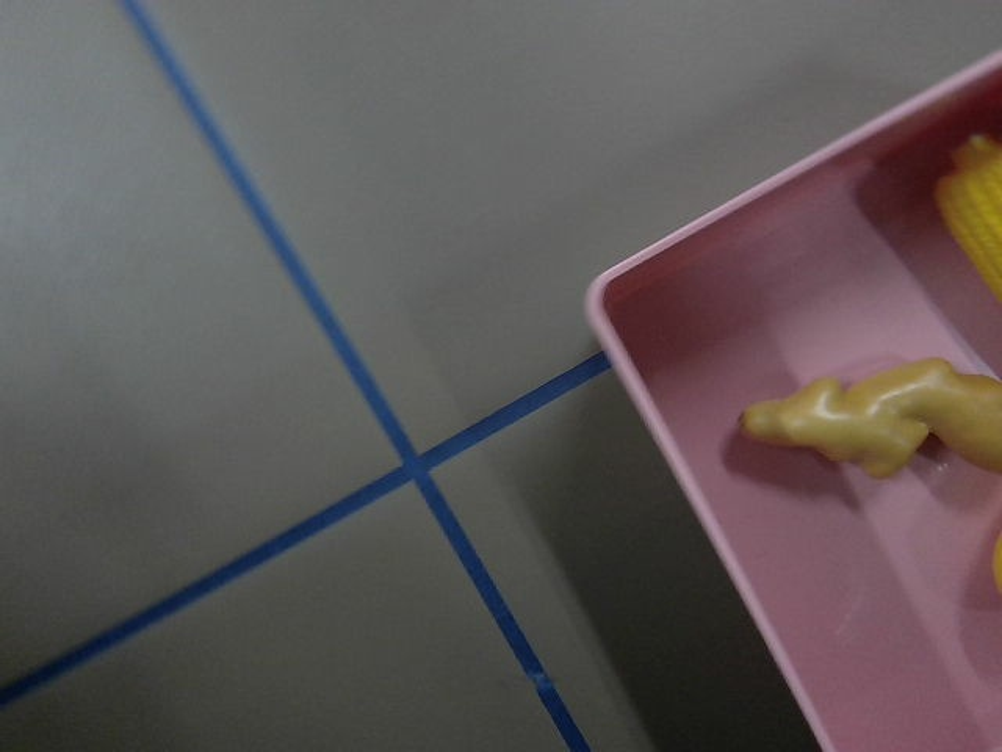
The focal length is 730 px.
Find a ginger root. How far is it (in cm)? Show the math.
Location: (875, 414)
Edge pixels: (870, 376), (875, 476)
Size in the image = √((875 − 870)² + (476 − 376)²) = 100 px
Real size ≈ 4.8 cm
Depth = focal length × real size / size in the image = 730 × 4.8 / 100 = 35.0 cm
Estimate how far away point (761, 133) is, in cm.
36.8
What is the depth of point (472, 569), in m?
0.397
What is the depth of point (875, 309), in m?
0.364
